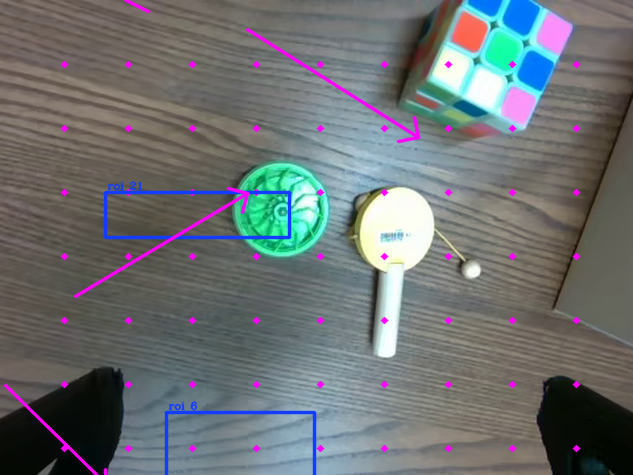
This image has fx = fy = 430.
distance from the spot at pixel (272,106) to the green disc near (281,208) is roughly 6cm
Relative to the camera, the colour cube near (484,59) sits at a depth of 20cm.
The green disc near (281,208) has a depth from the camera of 23cm.
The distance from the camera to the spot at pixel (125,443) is 26cm.
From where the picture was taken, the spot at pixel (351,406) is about 28cm away.
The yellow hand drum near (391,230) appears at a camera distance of 25cm.
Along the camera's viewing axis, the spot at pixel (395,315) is 26cm out.
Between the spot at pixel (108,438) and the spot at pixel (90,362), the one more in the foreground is the spot at pixel (108,438).
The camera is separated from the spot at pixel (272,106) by 25cm.
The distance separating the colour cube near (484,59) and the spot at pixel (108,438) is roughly 21cm.
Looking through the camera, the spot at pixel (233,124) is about 25cm away.
